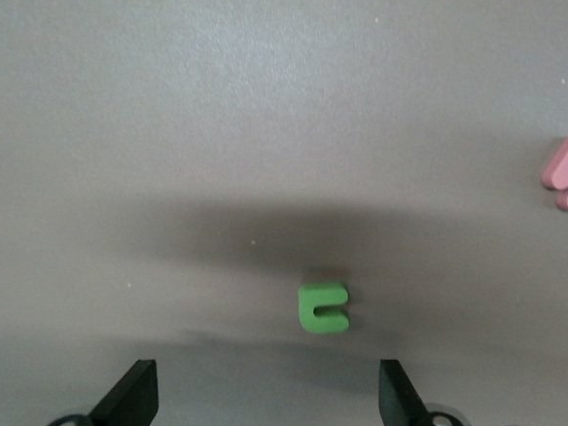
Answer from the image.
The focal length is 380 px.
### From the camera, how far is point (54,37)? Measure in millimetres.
164mm.

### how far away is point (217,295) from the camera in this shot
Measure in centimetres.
18.7cm.

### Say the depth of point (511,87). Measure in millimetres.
171mm.

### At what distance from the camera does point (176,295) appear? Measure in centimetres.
18.6cm.

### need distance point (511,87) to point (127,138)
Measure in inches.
6.9in.

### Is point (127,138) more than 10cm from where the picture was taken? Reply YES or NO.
YES.

